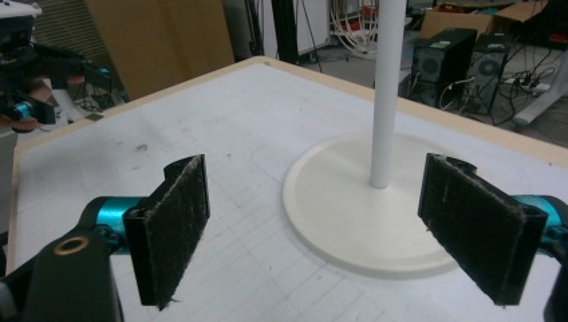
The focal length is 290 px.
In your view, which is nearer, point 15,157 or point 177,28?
point 15,157

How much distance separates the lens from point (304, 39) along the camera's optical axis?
2.419 metres

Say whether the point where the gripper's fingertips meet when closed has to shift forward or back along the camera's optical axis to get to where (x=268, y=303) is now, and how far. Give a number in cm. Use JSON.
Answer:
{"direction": "forward", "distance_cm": 12.1}

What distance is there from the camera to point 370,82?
2.087 metres

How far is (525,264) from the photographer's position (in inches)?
2.49

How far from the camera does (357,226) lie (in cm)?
27.0

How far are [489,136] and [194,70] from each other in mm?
1875

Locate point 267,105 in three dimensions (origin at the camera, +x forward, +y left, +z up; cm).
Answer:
(52.1, 3.0, 9.8)

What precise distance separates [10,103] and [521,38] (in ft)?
9.839

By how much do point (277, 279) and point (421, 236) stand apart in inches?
5.07

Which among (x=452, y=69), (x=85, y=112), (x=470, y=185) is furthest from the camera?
(x=85, y=112)

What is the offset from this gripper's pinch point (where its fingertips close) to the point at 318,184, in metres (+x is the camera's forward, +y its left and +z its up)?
(0.210, -0.029, -0.020)

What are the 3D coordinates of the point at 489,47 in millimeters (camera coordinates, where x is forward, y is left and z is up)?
(1408, -1001, 548)

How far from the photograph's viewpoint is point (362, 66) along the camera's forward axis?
92.45 inches

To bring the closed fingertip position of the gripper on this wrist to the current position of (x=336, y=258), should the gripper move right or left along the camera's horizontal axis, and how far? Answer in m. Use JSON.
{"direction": "right", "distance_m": 0.036}

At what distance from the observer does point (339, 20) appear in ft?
9.050

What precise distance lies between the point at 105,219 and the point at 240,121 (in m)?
0.422

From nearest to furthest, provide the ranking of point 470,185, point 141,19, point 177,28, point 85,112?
point 470,185 < point 141,19 < point 177,28 < point 85,112

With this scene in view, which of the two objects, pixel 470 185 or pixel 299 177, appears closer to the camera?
pixel 470 185

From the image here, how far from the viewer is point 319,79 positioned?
58.3 centimetres

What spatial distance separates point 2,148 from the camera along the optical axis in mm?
1914

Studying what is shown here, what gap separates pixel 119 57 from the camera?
167.9 cm

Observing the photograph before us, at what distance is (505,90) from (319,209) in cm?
195.8

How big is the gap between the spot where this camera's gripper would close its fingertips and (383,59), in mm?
161

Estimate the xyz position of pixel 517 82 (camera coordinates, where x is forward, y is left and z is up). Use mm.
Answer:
(1677, -1356, 451)

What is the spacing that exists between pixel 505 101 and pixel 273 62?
60.89 inches

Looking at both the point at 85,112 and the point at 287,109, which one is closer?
the point at 287,109
